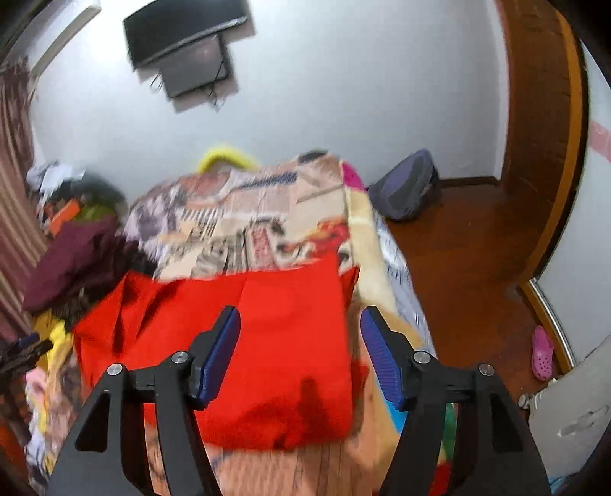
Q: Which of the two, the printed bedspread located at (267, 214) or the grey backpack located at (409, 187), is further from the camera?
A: The grey backpack
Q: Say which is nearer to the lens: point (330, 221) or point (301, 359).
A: Point (301, 359)
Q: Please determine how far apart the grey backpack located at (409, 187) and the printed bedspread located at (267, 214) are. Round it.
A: Around 90 cm
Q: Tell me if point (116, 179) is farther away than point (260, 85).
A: Yes
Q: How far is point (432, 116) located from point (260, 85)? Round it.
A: Around 107 cm
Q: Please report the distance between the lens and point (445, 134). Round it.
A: Around 120 cm
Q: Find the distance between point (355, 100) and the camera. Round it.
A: Around 110 cm
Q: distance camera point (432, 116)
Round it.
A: Around 113 cm
